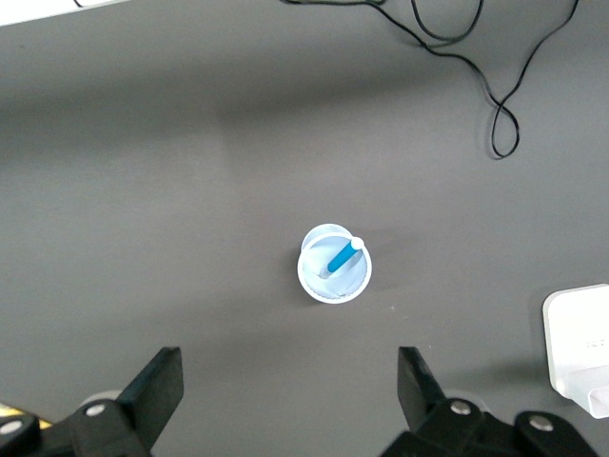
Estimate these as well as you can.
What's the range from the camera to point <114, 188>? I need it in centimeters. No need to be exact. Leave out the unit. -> 54
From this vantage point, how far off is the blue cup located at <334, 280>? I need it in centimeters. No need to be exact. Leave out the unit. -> 53
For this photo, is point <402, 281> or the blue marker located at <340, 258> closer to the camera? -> blue marker located at <340, 258>
